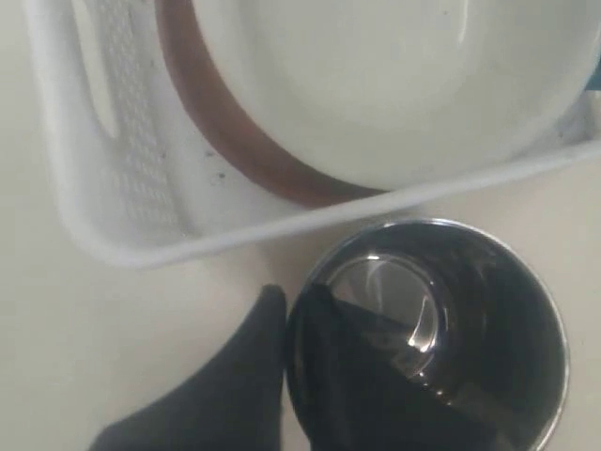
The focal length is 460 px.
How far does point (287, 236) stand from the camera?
0.20 metres

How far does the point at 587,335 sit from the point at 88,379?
8.08 inches

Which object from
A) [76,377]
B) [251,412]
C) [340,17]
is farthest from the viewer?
[340,17]

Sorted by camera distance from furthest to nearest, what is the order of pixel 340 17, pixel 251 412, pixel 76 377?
pixel 340 17 → pixel 76 377 → pixel 251 412

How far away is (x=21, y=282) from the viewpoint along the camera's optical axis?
19.0cm

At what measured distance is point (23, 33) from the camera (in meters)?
0.21

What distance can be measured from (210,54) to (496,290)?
4.74 inches

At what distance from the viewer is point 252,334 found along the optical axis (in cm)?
8.9

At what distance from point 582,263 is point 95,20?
0.24 metres

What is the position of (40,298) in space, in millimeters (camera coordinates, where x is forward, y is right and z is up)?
(190, -105, -38)

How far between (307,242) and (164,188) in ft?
0.21

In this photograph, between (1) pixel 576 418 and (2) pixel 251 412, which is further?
(1) pixel 576 418

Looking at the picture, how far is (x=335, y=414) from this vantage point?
62 mm

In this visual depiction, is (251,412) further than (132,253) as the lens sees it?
No

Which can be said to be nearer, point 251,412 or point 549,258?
point 251,412

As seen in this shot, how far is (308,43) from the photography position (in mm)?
210

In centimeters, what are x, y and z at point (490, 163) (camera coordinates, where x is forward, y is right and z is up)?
(16.3, 6.7, 1.4)

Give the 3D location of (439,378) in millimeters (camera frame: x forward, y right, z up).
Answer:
(156, 47, -58)

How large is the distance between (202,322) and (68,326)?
53mm

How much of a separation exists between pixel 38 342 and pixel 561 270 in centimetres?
21.9

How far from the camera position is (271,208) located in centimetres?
19.8

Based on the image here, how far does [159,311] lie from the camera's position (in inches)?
7.49

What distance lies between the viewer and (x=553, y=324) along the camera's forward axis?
0.417 ft
